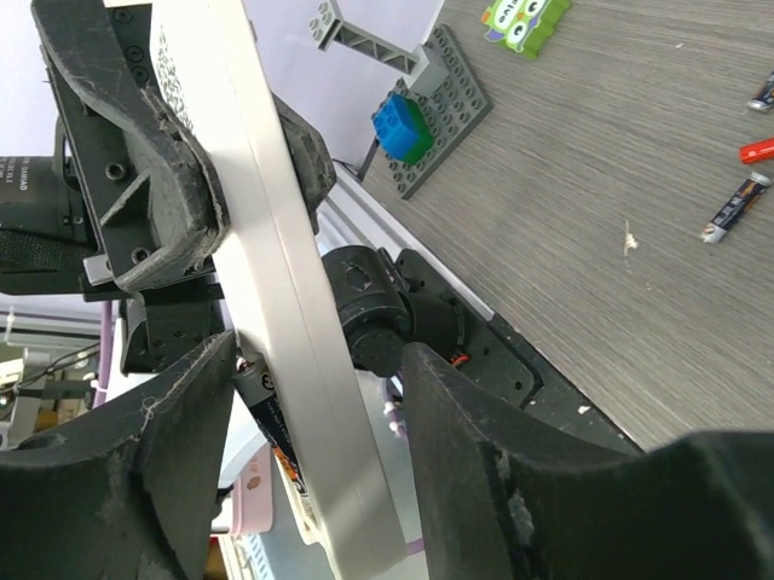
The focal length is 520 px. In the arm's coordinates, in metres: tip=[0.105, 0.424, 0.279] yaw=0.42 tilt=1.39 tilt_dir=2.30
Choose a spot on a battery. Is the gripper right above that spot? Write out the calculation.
Battery: at (746, 193)
Where the gripper would land: (737, 406)
Offset right in the image ≈ 0.033 m
Offset up in the image ≈ 0.110 m
Image right, in the arm's axes = (cos(yaw), sin(yaw)) = (cos(0.42), sin(0.42)) = (0.913, 0.408)
Image up, in the arm's axes = (-sin(yaw), cos(yaw)) = (-0.408, 0.913)
Move = offset right * image right + offset up * image up = 0.033 * (0.913, 0.408) + 0.110 * (-0.408, 0.913) = (-0.015, 0.114) m
Target = tip + move = (0.105, 0.424) + (-0.015, 0.114) = (0.090, 0.538) m
Distance to move = sqrt((-0.015)^2 + 0.114^2) = 0.115 m
Lined up (within 0.02 m)? 0.115 >= 0.02, so no
